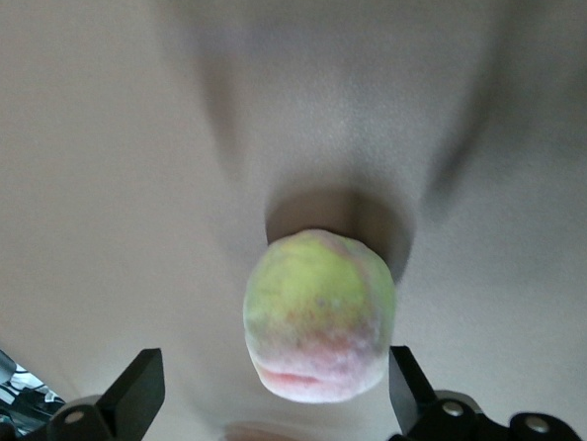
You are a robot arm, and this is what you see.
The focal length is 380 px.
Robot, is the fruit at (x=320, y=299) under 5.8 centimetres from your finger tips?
Yes

